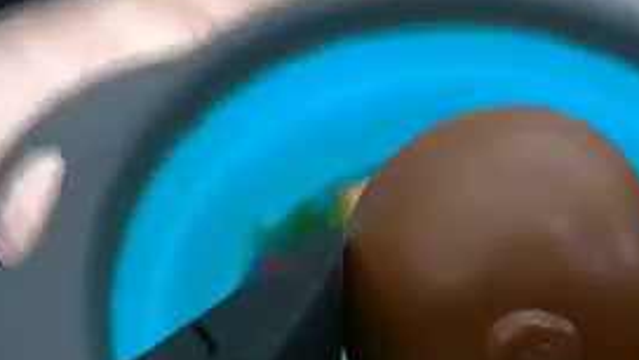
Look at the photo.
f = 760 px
Along the camera's viewing axis, the brown kiwi at (506, 292) is eighty-eight millimetres out.
The bowl at (156, 215) has a depth from the camera of two hundred nine millimetres.
The point at (222, 170) lies at roughly two hundred thirty millimetres from the camera.
From the lens, the point at (123, 81) is about two hundred sixteen millimetres away.
